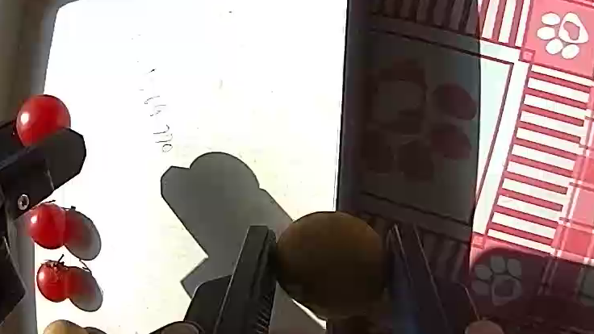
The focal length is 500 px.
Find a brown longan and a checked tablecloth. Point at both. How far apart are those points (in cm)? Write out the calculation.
Brown longan: pixel (333, 265), depth ≈ 10.5 cm
Checked tablecloth: pixel (583, 66), depth ≈ 16.6 cm
Gap across the image ≈ 10.6 cm
Depth gap = 16.6 - 10.5 = 6.1 cm
Total distance = √(gap across the image² + depth gap²) = √(10.6² + 6.1²) = 12.2 cm
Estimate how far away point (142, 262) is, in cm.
20.1
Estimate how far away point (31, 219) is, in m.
0.202
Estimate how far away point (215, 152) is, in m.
0.198
